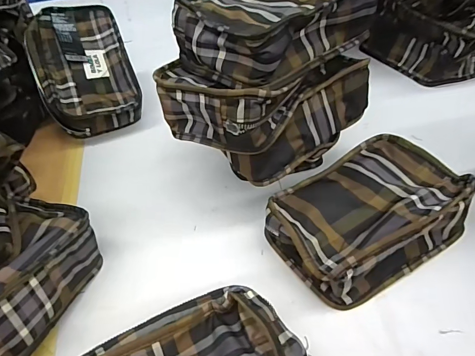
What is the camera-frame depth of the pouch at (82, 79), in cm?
54.2
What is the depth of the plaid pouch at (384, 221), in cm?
36.2
